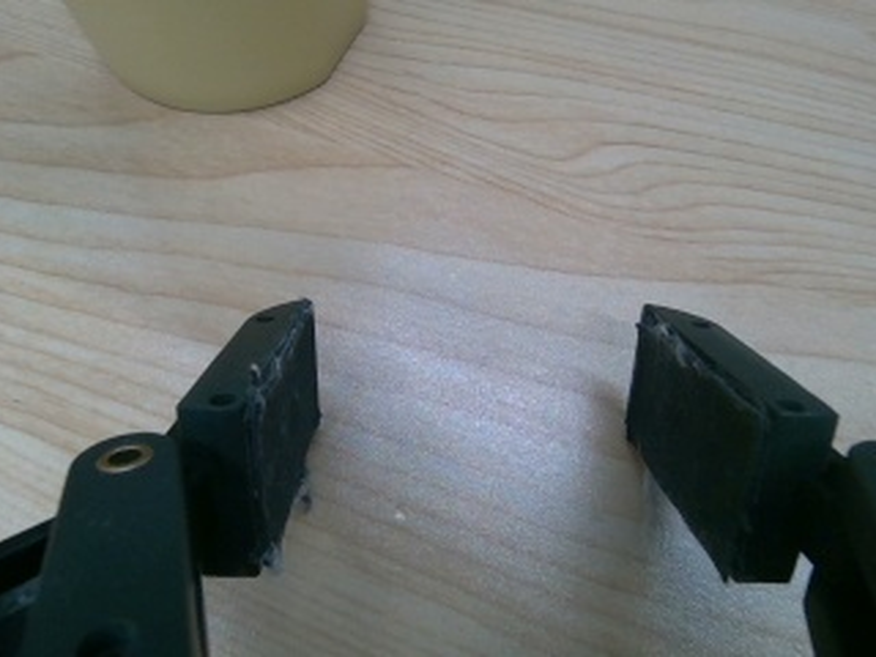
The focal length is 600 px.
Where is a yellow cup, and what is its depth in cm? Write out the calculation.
Position in the image: (212, 56)
Endpoints: (102, 56), (340, 56)
Size in the image = 340 - 102 = 238 px
Actual size ≈ 5.6 cm
Distance = focal length · actual size / size in the image = 600 · 5.6 / 238 = 14.1 cm
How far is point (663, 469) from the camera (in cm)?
9.5
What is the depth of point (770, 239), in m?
0.128
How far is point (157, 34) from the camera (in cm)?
12.5
